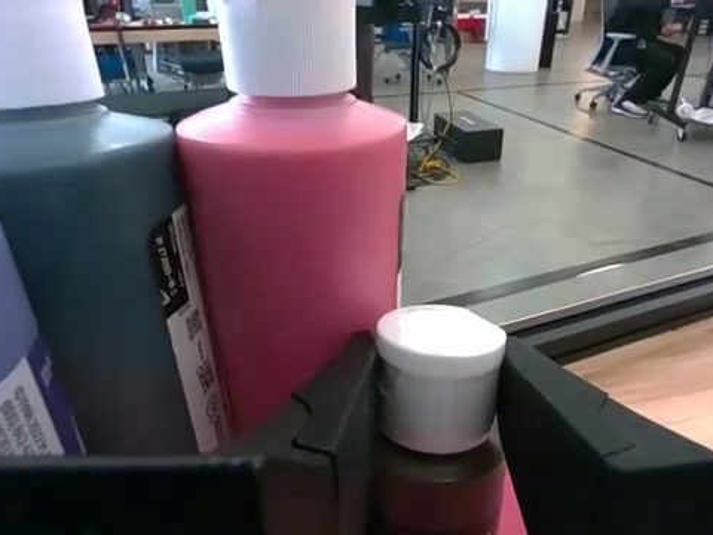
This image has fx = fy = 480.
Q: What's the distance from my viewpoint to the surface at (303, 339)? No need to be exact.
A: 10 centimeters.
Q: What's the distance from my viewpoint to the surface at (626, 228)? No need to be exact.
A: 221 centimeters.
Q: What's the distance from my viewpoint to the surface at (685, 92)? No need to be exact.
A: 388 centimeters.
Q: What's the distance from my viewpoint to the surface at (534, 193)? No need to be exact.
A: 261 centimeters.
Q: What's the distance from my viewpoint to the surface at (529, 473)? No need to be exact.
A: 8 centimeters.
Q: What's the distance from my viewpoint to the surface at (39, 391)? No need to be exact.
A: 8 centimeters.
